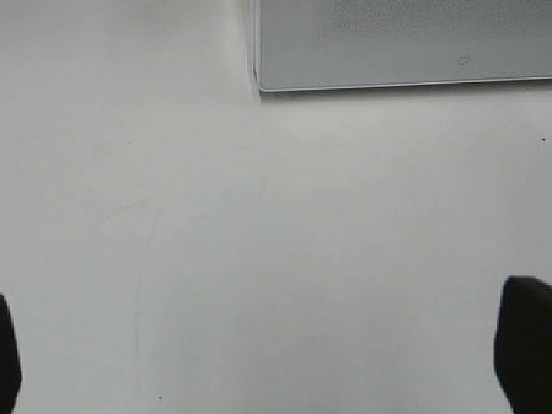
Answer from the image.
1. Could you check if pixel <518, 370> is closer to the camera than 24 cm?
Yes
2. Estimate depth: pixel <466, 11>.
48.0 cm
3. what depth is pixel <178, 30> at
59.7 cm
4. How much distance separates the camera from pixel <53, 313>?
40.5 cm
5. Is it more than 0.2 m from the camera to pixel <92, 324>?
Yes
